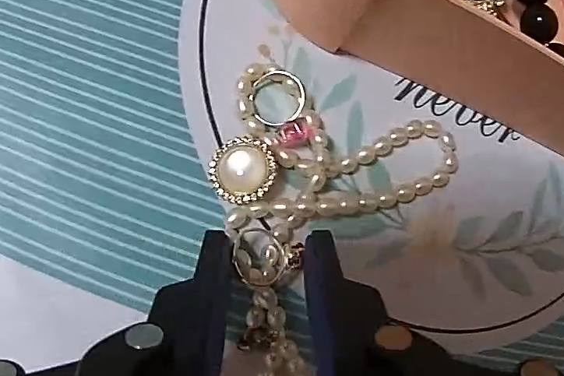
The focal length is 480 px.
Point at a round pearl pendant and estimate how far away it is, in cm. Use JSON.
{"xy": [242, 165], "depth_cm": 13.8}
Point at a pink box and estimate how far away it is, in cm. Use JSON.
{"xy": [402, 21], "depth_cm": 12.6}
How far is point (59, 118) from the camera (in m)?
0.134
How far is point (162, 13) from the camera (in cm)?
14.8
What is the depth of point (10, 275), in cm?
11.9
